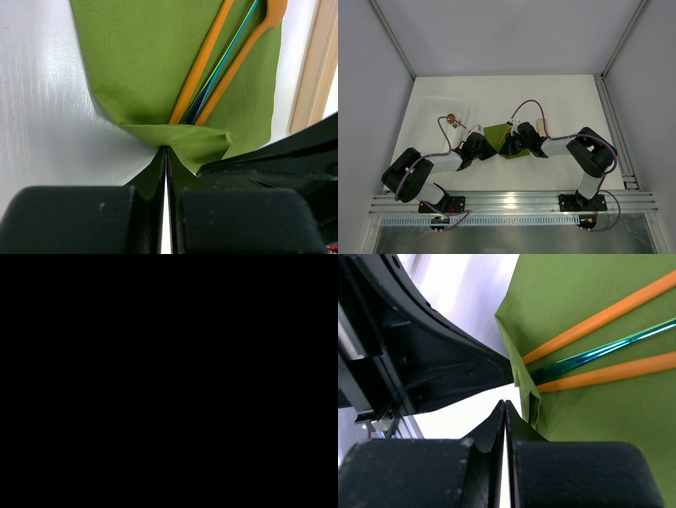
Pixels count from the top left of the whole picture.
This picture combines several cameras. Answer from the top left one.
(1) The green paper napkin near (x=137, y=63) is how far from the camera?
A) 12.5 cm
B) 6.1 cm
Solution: A) 12.5 cm
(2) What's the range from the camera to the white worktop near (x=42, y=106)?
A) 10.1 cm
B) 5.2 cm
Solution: A) 10.1 cm
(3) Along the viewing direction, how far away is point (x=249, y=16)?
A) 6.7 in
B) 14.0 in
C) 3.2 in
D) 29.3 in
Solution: A) 6.7 in
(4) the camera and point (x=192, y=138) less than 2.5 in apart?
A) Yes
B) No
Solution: B) No
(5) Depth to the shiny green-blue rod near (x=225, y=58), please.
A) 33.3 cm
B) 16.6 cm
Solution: B) 16.6 cm
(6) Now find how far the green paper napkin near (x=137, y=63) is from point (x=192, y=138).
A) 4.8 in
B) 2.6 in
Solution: B) 2.6 in
